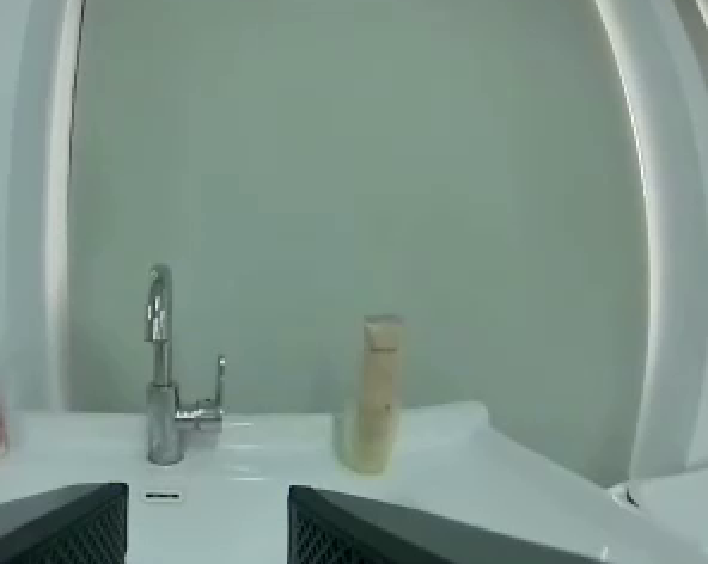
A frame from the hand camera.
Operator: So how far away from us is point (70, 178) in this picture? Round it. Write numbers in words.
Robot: Twenty-one inches
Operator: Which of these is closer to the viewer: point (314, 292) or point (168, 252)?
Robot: Point (168, 252)
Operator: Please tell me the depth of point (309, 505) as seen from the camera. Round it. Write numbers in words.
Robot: Three inches
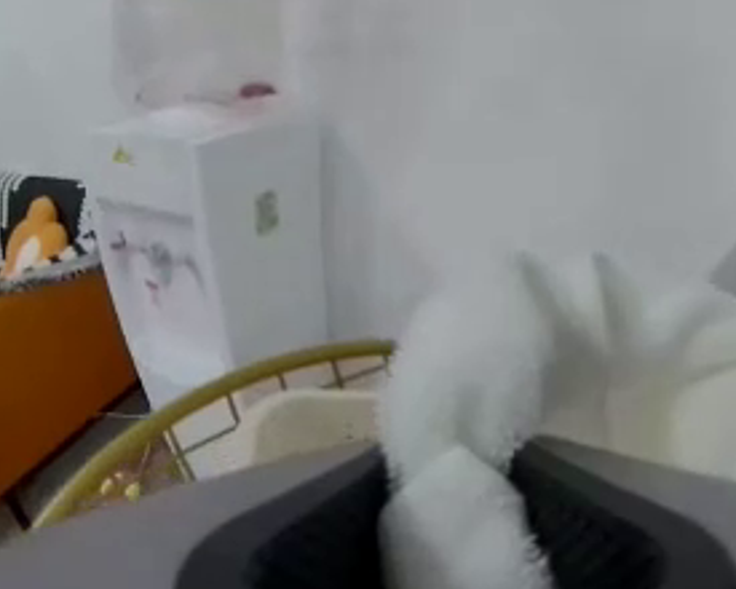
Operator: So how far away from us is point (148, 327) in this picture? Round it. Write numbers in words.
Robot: Twenty-seven inches
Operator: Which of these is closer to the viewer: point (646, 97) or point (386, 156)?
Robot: Point (646, 97)
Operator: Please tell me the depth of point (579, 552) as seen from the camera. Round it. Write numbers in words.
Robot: Three inches
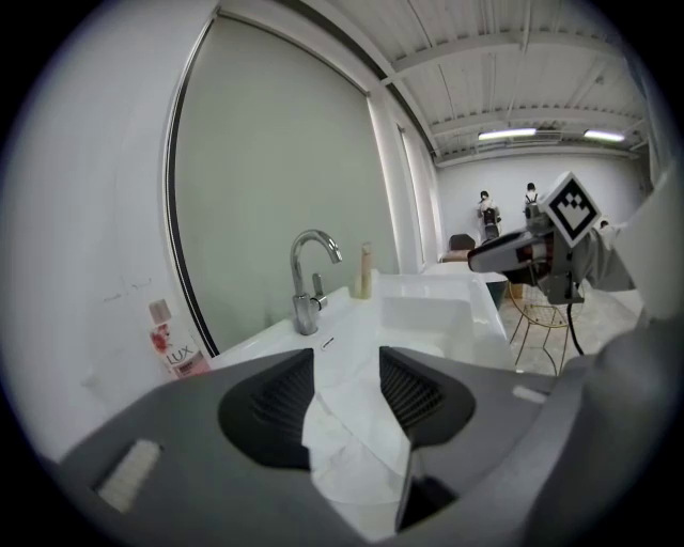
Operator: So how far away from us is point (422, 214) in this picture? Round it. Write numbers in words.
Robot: Eighty-six inches
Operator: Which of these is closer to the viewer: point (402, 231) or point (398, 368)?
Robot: Point (398, 368)
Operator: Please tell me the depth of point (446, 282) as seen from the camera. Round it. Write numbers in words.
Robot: Twenty-two inches
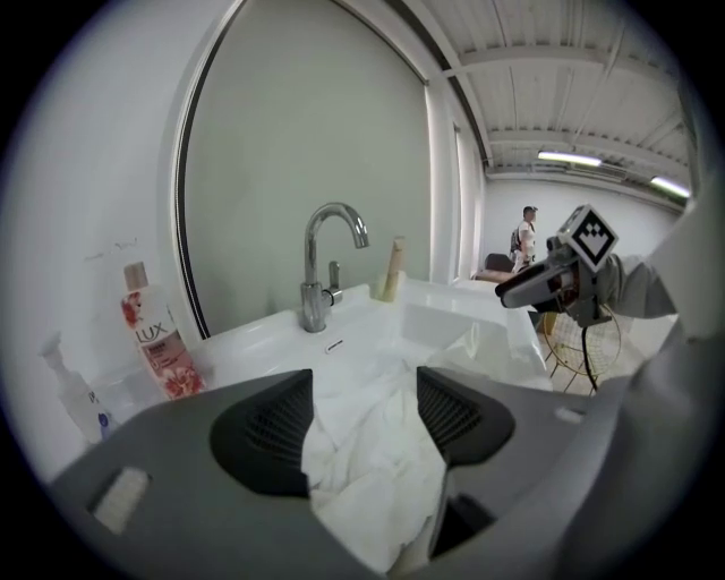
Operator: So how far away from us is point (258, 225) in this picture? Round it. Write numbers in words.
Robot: Sixteen inches
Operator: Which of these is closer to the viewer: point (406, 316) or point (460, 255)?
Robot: Point (406, 316)
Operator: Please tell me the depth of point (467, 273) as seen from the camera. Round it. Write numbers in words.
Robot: Eighty-nine inches
